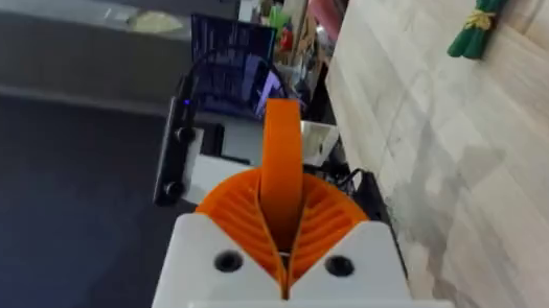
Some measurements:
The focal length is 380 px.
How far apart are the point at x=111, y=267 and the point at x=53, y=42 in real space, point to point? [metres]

1.67 m

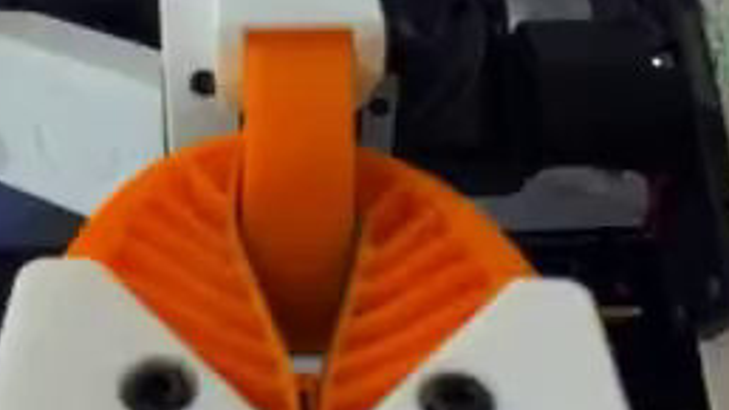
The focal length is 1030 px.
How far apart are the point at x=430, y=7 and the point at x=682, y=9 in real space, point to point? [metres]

0.12 m

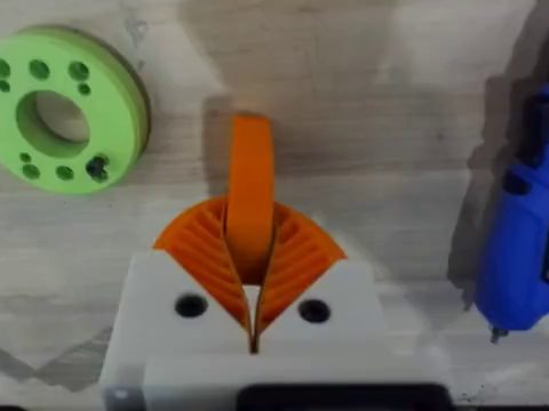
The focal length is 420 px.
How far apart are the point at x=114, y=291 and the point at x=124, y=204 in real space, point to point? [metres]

0.08 m

